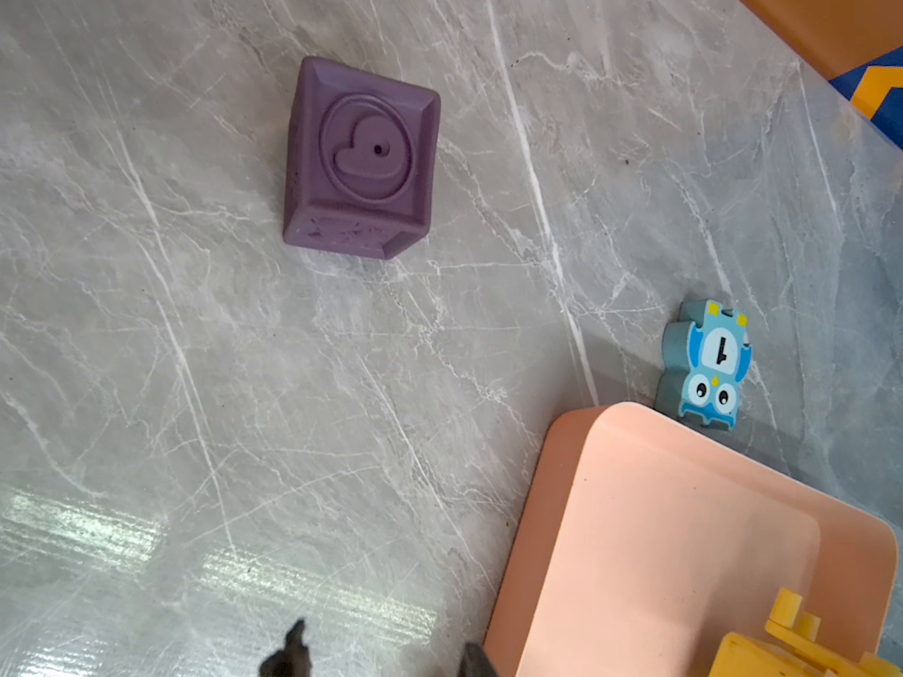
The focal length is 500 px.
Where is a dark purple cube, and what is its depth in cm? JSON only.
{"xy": [363, 133], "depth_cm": 19.6}
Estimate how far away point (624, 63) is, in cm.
29.7
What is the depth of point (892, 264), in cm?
38.2
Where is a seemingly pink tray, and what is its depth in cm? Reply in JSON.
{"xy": [664, 540], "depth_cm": 31.7}
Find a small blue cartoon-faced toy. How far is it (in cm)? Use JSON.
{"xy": [703, 343], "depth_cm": 30.0}
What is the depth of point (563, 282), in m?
0.288
